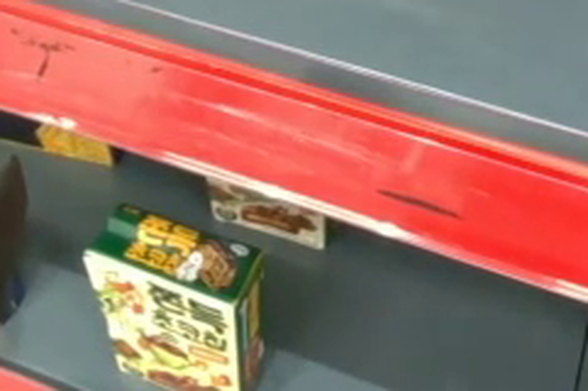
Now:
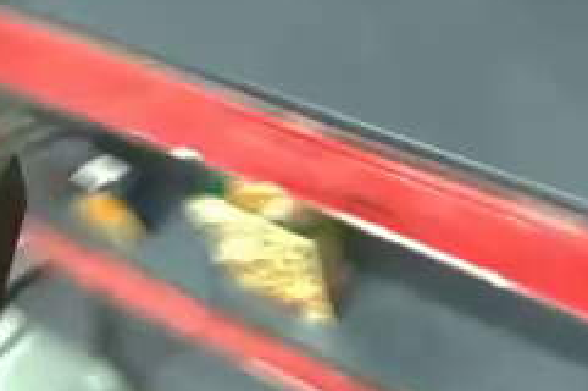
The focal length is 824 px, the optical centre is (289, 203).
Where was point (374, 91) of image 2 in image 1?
[427, 50]
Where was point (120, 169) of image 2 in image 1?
out of view
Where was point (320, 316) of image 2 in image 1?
out of view
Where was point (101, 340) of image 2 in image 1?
out of view
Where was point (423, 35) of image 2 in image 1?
out of view
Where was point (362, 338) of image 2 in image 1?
out of view
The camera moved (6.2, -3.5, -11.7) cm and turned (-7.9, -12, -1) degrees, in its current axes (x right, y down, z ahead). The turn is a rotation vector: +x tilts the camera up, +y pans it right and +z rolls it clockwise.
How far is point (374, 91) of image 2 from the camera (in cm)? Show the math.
In image 1: (427, 50)
Lens distortion: small
Without the rotation = (427, 50) rotated by (7.9, 12, 1) degrees = (627, -81)
Parallax in x = 627 - 374 = 253 px
Pixels from centre = 627 - 289 = 338 px
Depth = (focal length * move right - pixels from centre * move ahead) / parallax = (824 * 6.2 - 338 * (-11.7)) / 253 = (5108.8 - (-3954.6)) / 253 = 9063.4 / 253 = 35.8 cm
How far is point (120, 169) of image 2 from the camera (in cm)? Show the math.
In image 1: out of view, so can't triangulate
Estimated depth ~ 75.0 cm
